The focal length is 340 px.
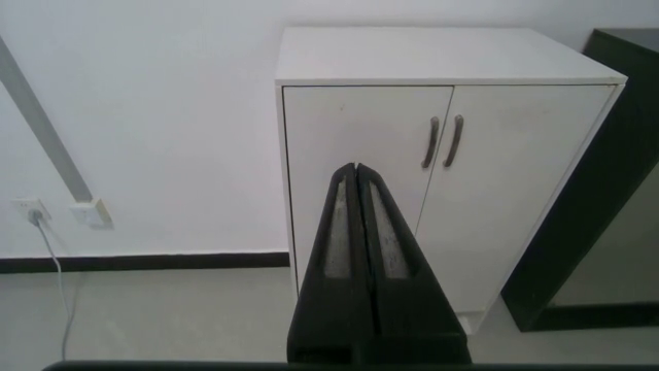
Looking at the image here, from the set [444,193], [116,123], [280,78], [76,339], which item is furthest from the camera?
[76,339]

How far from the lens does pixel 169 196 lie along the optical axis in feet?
2.678

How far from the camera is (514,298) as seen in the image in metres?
0.865

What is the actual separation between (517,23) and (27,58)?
884mm

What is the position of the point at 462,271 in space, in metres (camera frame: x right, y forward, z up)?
(0.269, 0.675, -0.162)

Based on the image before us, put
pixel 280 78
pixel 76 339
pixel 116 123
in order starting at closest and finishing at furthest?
pixel 280 78 → pixel 116 123 → pixel 76 339

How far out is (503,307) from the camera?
92.0cm

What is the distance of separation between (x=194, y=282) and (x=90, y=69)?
1.948 ft

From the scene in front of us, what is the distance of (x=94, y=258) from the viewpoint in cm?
94.0

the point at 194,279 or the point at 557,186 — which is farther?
the point at 194,279

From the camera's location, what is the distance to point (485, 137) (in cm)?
46.9

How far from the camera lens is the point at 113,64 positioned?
61.2 centimetres

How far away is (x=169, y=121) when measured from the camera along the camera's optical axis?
2.263 feet

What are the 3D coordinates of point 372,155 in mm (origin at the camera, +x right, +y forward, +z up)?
(61, 473, 49)

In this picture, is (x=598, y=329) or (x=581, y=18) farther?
(x=598, y=329)

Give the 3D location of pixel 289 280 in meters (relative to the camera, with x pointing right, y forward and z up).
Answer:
(-0.110, 0.969, -0.258)

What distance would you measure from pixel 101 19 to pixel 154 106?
0.165m

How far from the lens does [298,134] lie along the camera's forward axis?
439 millimetres

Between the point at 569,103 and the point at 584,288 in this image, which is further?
the point at 584,288

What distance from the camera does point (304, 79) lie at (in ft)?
1.282

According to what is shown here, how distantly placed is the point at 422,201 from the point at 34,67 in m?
0.729

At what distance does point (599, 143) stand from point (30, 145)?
3.691 ft

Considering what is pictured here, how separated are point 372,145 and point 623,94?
458mm
